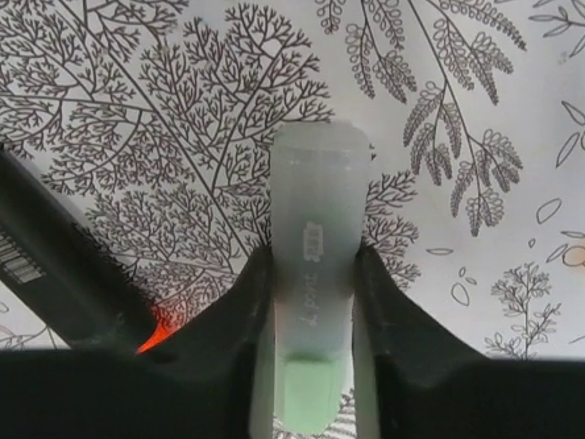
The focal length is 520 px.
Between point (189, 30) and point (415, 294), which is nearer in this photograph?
point (189, 30)

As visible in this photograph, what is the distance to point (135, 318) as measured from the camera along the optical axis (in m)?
0.16

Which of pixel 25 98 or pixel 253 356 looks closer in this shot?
pixel 253 356

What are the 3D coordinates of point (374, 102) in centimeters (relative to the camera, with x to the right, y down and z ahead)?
(1.9, -2.8, 12.0)

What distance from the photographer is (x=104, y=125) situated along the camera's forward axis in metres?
0.13

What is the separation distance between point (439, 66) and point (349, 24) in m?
0.02

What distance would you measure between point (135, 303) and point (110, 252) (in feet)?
0.06

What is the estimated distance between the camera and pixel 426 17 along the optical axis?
106mm

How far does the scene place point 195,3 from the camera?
4.22 inches

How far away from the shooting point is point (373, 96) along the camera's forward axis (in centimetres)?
11.9

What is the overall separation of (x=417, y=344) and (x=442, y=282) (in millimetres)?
84

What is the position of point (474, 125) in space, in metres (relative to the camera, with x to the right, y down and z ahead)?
(0.044, -0.023, 0.122)

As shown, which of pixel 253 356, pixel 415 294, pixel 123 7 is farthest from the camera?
pixel 415 294

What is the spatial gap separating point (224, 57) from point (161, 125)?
0.03 meters

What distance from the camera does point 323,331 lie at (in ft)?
0.49

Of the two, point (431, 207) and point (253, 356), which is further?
point (431, 207)

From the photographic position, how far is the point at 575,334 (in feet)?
0.56

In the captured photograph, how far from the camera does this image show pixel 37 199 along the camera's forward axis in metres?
0.14

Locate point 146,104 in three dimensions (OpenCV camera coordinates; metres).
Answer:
(-0.034, -0.027, 0.123)

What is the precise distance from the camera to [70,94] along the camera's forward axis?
122 millimetres

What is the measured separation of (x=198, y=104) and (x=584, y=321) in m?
0.14

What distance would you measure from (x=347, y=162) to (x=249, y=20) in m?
0.04

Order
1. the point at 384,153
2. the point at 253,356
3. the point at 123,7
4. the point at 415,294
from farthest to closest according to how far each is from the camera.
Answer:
the point at 415,294 > the point at 384,153 > the point at 123,7 > the point at 253,356
